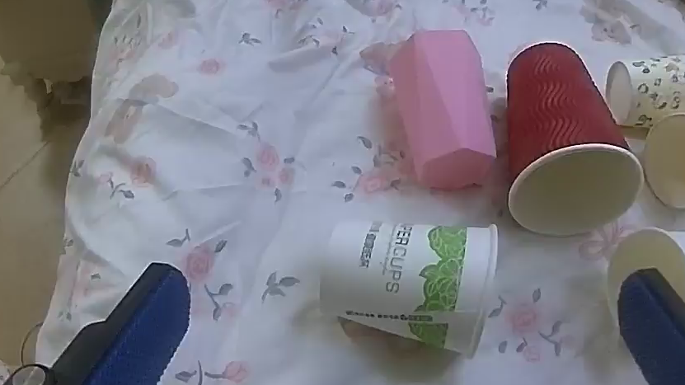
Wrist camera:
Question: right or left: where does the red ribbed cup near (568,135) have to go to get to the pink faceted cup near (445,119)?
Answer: Left

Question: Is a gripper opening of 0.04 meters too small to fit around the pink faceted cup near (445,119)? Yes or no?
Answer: Yes

